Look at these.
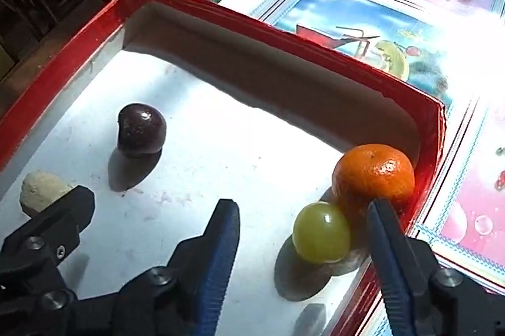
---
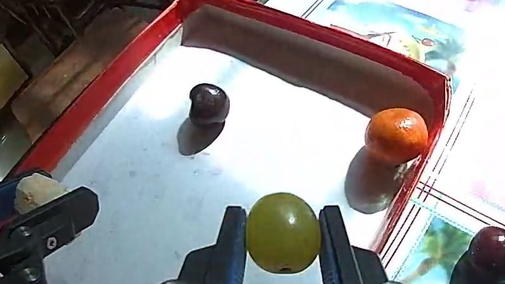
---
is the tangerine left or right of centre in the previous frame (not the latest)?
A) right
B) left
A) right
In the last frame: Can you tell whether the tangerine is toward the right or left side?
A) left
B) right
B) right
